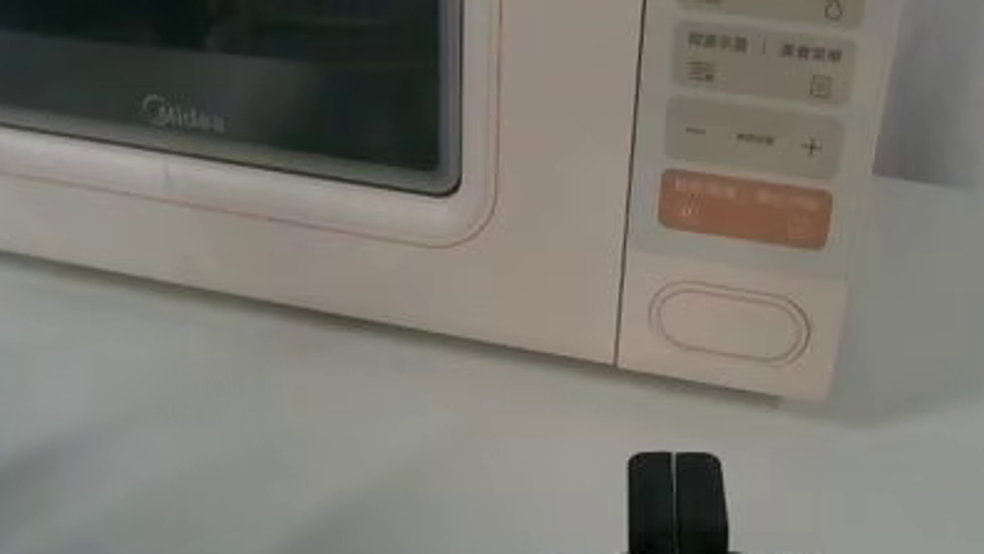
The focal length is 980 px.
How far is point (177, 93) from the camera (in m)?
0.378
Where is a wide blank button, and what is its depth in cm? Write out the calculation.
Location: (731, 321)
Edges: (649, 311), (809, 335)
Span in pixels = √((809 - 649)² + (335 - 311)²) = 162 px
Physical span ≈ 5.9 cm
Distance = focal length · physical span / span in pixels = 980 · 5.9 / 162 = 35.7 cm
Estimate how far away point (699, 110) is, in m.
0.329
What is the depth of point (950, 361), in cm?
41.9
